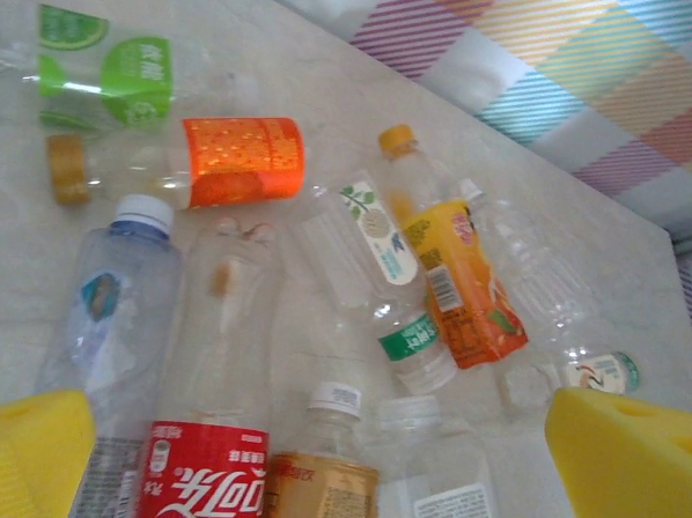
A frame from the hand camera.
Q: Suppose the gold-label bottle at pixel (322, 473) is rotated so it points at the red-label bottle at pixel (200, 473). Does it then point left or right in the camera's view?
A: left
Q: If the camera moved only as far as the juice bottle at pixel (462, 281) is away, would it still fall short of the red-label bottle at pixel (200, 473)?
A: no
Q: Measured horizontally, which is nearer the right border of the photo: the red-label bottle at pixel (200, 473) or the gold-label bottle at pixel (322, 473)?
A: the gold-label bottle
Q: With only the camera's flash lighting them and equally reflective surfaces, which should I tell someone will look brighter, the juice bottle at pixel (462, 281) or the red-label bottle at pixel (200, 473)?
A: the red-label bottle
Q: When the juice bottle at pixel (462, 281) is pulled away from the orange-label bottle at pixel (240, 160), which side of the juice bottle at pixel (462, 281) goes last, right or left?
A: left
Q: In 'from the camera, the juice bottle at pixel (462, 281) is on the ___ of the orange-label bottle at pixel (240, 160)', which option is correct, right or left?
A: right
